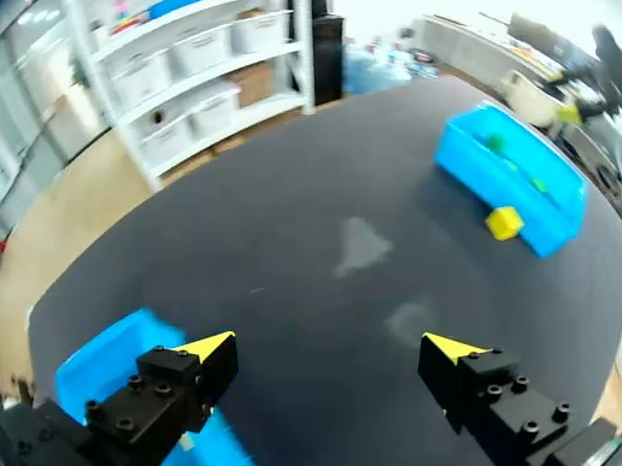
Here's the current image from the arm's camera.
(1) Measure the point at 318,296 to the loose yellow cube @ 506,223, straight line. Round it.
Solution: About 24cm
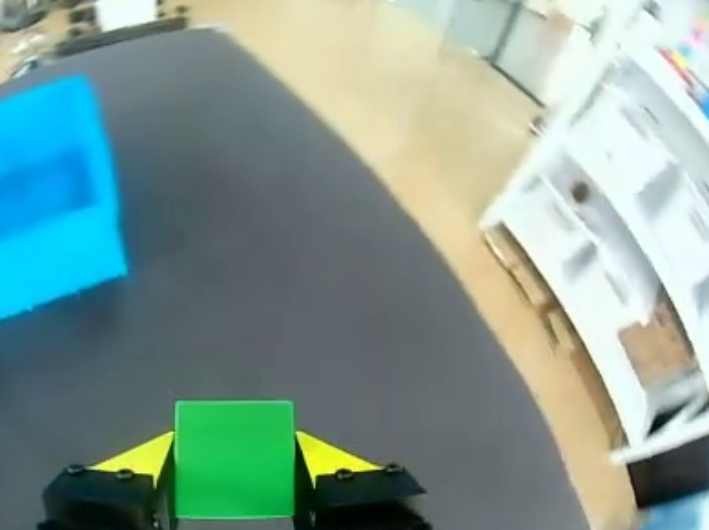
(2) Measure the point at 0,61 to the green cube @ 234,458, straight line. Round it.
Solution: About 285cm
